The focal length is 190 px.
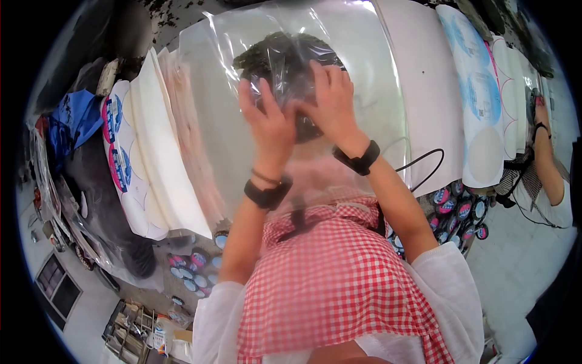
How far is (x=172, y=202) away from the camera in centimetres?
39.2

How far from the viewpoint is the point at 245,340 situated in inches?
5.64

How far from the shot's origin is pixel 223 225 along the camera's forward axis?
1.402 ft

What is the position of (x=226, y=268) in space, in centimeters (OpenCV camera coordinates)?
(-13.0, 14.8, 29.0)

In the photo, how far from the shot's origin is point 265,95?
0.245m

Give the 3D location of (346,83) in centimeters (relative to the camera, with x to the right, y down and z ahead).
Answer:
(7.3, -16.1, 26.0)

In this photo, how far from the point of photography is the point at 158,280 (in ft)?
1.656

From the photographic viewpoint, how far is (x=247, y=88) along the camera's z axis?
0.241 m

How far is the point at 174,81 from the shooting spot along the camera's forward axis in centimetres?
27.2

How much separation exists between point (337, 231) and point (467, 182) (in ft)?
1.458

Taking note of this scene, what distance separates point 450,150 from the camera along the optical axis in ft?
1.150

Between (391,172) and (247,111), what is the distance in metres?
0.248

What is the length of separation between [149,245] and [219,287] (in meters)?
0.543

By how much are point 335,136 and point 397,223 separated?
0.179 metres

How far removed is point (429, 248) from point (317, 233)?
7.62 inches

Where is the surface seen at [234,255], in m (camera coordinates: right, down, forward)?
(-0.113, 0.122, 0.295)

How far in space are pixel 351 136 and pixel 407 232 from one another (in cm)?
18.6

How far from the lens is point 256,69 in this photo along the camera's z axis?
248mm
